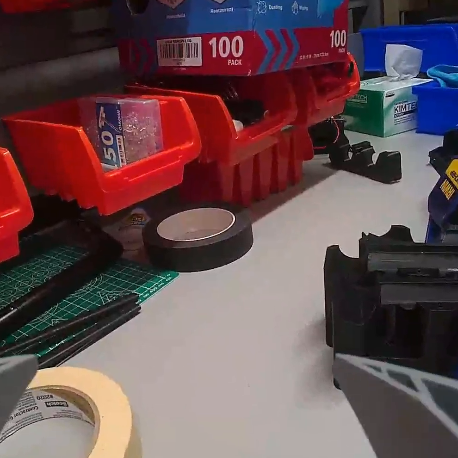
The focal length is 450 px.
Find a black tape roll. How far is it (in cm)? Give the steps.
Location: (206, 237)
Endpoints: (146, 249), (251, 228)
Apparent size = sqrt((251 - 146)^2 + (249 - 228)^2) = 107 px
Physical size: about 10.1 cm
Distance = focal length * physical size / apparent size = 450 * 10.1 / 107 = 42.5 cm
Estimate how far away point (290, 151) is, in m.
0.549
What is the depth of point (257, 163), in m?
0.517
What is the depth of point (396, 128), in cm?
70.8
